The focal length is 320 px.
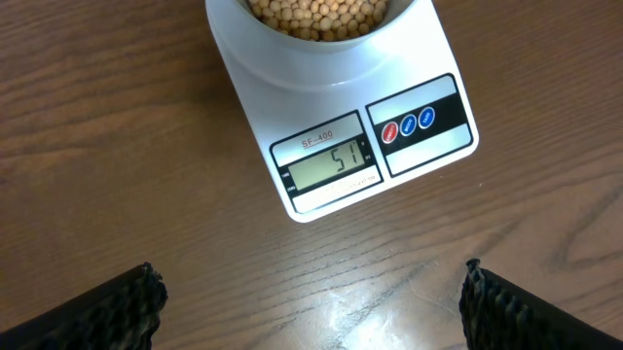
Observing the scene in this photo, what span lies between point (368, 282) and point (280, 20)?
19.4 cm

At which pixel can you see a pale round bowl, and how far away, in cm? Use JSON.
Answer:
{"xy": [321, 20], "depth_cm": 19.0}

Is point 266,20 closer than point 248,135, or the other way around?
point 266,20

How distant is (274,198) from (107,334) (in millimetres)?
167

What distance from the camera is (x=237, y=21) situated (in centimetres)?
20.1

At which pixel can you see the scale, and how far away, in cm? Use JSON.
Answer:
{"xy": [419, 154], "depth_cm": 22.9}

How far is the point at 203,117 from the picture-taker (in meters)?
0.238

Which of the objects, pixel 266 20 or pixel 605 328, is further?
pixel 605 328

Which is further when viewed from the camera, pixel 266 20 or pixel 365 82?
pixel 365 82

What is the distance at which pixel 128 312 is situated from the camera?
0.082 meters

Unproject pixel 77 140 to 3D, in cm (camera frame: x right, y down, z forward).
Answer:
(-17.7, -2.6, 23.4)

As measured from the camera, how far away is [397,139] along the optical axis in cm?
22.6

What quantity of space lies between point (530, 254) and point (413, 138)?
135 mm

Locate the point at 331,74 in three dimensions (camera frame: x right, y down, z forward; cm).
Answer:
(1.2, -6.7, 20.8)

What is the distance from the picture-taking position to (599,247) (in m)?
0.250

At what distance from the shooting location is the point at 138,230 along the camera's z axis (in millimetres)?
236

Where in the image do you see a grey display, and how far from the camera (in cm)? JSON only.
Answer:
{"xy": [329, 166], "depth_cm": 22.5}

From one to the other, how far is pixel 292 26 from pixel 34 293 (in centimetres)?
26.7

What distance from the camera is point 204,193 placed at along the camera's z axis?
0.238 metres

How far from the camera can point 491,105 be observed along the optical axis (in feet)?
0.809
